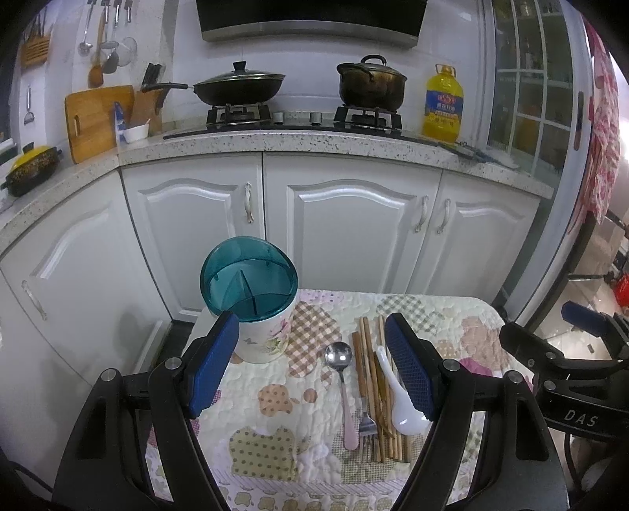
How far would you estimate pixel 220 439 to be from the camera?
219 millimetres

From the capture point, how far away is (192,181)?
55.8cm

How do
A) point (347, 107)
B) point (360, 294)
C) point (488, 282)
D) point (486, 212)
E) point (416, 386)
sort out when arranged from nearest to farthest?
point (416, 386) → point (360, 294) → point (486, 212) → point (347, 107) → point (488, 282)

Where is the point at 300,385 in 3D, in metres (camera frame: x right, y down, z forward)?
(-0.015, 0.174, 0.297)

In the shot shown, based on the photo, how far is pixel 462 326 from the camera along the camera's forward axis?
376 millimetres

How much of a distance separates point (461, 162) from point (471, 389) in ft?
1.949

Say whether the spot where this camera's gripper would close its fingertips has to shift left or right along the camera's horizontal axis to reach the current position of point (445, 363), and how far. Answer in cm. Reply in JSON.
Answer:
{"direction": "right", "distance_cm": 5.0}

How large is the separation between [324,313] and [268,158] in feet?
1.210

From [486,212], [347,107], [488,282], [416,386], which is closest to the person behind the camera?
[416,386]

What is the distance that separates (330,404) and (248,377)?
0.389 feet

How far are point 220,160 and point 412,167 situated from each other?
1.531 ft

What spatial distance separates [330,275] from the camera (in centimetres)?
72.7

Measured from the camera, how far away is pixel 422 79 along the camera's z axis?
0.802 m

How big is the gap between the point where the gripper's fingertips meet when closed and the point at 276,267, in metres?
0.208

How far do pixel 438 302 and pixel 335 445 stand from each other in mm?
331

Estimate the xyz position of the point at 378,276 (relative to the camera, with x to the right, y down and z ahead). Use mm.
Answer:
(207, 58, 723)

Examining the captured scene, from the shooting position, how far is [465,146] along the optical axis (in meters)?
0.778

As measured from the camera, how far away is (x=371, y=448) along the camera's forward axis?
0.219 meters

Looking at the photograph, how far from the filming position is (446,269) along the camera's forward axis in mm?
706

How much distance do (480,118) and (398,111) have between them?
1.483 ft

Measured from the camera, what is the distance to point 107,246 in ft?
1.686

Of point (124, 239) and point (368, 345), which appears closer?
point (368, 345)

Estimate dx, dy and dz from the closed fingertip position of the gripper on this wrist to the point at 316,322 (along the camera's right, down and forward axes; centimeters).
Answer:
(0.9, 7.2, 25.9)

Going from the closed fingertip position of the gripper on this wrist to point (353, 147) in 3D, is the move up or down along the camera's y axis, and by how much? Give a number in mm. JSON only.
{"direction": "up", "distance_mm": 272}

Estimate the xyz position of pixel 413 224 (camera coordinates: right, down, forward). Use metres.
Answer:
(0.280, -0.089, 0.616)

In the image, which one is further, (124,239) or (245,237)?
(124,239)
